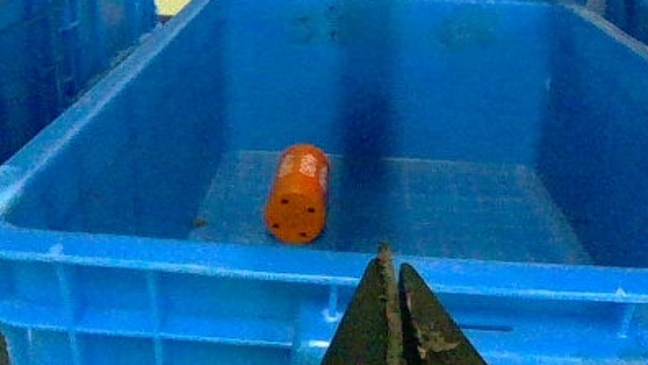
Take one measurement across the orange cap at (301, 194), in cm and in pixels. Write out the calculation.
Physical span ≈ 4.1 cm
Endpoints: (270, 192), (327, 196)
Span in the image = sqrt((327 - 270)^2 + (196 - 192)^2) = 57 px
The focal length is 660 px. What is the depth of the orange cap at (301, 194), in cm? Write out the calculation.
Distance = focal length * physical span / span in the image = 660 * 4.1 / 57 = 47.5 cm
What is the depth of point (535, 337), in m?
0.186
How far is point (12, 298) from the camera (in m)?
0.203
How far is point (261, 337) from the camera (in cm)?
19.2
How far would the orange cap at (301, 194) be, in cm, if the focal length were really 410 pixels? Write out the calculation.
Distance = focal length * physical span / span in the image = 410 * 4.1 / 57 = 29.5 cm
